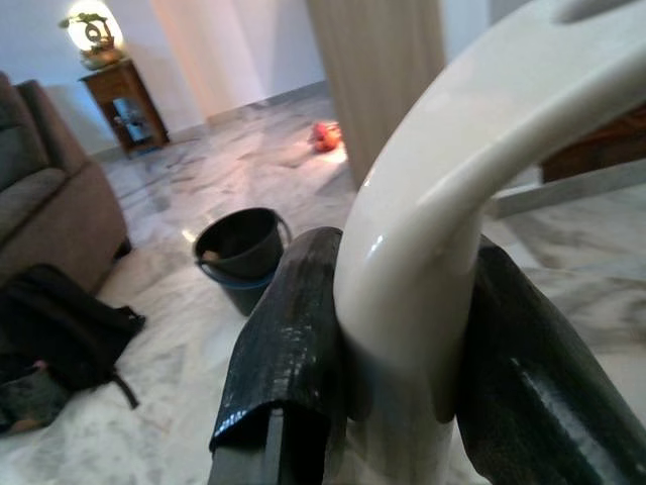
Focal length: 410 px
A string stretched from the spot at pixel (346, 320) to the spot at pixel (437, 391) would measure 2.0cm.
In the real scene, the spot at pixel (414, 425) and the spot at pixel (547, 113) are separated by 5.8cm, point to point.
In this image, the depth of the spot at pixel (154, 426) is roughly 107.2cm.
Between the spot at pixel (414, 425) and the spot at pixel (146, 438), the one lying at greater depth is the spot at pixel (146, 438).
Looking through the camera, the spot at pixel (459, 368) is about 6.5cm away.
The camera depth at the spot at pixel (437, 391) is 6.6cm.
From where the picture was taken, the spot at pixel (547, 113) is about 7.0cm away.
